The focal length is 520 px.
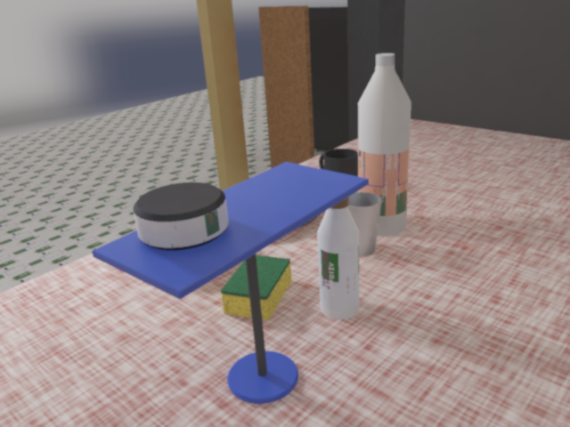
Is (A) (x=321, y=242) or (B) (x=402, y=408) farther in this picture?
(A) (x=321, y=242)

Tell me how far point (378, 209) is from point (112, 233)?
2.260m

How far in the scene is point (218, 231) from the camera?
0.468 metres

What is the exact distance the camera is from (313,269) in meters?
0.841

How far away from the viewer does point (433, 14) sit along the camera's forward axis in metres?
1.483

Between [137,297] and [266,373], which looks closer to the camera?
[266,373]

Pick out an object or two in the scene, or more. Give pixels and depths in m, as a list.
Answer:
- bottle (338, 262): 0.678 m
- sponge (269, 286): 0.728 m
- cup (366, 220): 0.833 m
- can (181, 215): 0.443 m

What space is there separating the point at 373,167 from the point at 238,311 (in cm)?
34.4

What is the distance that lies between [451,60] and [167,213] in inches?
50.31

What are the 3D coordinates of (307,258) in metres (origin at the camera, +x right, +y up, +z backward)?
(0.039, -0.076, -0.877)

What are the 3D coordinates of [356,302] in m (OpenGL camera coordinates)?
(0.100, -0.123, -0.717)

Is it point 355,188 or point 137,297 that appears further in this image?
point 137,297

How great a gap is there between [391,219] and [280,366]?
393mm

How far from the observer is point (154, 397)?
603 millimetres

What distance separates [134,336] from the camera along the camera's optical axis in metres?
0.710

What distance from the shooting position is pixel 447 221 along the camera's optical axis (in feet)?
3.189

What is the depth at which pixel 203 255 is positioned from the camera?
0.445m

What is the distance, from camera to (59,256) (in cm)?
260.6
